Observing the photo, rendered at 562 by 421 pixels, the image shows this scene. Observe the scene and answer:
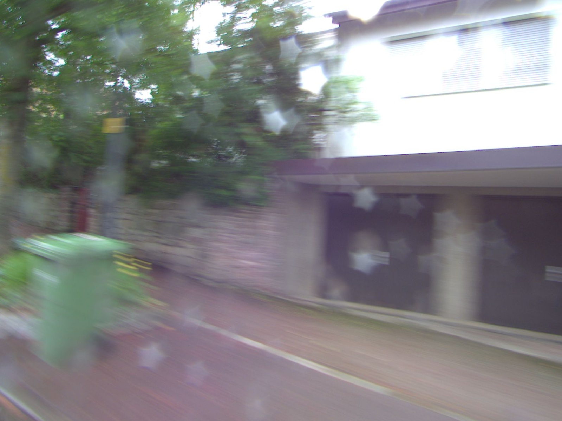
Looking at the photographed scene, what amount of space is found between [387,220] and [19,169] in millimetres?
6777

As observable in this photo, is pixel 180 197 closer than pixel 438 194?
No

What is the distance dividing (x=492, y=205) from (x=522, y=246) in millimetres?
853

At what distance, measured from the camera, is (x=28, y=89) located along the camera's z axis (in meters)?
5.63

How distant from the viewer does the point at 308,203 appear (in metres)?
8.03

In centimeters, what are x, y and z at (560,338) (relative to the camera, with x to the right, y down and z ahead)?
(466, 206, 587)

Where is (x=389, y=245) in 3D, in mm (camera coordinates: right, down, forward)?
(2242, 689, 7241)

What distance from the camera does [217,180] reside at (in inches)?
279

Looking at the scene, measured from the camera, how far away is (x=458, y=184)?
6.70 meters

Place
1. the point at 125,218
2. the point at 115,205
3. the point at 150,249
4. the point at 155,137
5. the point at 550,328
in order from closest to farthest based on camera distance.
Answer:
1. the point at 115,205
2. the point at 550,328
3. the point at 150,249
4. the point at 125,218
5. the point at 155,137

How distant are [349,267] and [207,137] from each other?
165 inches

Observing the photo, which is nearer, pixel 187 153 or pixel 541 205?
pixel 541 205

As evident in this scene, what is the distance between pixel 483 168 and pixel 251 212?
4213 millimetres

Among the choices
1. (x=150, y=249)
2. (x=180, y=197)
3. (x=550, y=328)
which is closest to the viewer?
(x=550, y=328)

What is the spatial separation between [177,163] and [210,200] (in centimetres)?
139

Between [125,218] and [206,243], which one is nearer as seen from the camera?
[206,243]

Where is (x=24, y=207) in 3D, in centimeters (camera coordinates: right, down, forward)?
(-1006, -12, 1328)

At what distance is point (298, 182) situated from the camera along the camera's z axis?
26.0 feet

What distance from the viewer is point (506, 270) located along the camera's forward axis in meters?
6.42

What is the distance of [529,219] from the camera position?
635cm

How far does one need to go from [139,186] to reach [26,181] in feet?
27.4

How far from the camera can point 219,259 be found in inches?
273

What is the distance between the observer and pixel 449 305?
22.3 ft
